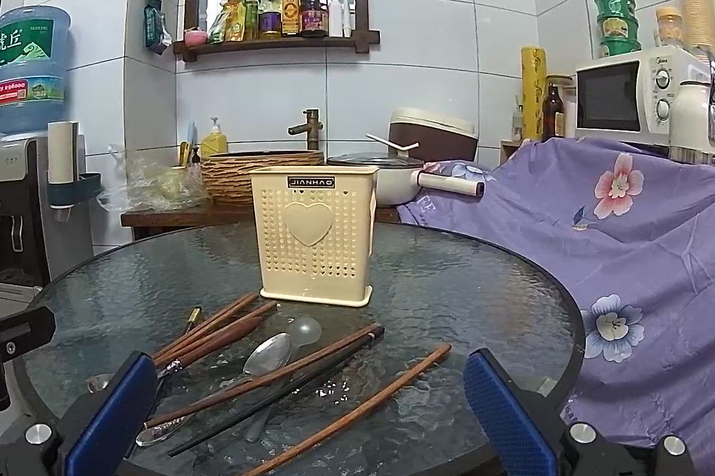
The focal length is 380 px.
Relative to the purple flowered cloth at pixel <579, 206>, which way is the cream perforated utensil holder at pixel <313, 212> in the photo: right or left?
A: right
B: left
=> B: left
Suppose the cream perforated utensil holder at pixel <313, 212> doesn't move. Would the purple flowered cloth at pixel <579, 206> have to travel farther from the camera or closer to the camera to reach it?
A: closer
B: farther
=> A: closer
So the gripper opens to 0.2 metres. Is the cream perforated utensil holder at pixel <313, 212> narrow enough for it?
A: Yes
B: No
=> A: Yes
